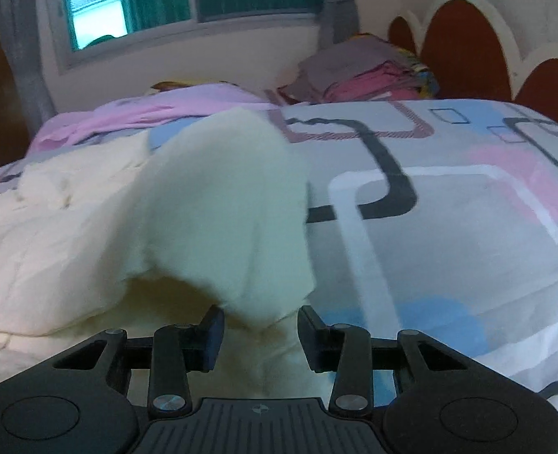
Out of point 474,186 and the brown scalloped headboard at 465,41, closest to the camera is point 474,186.
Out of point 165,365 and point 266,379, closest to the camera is point 165,365.
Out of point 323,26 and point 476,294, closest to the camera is point 476,294.
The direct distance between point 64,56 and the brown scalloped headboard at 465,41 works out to 223 cm.
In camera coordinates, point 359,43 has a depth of 139 cm.
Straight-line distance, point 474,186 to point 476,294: 17 cm.
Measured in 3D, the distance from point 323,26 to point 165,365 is 202 cm.
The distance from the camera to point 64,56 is 140 cm.
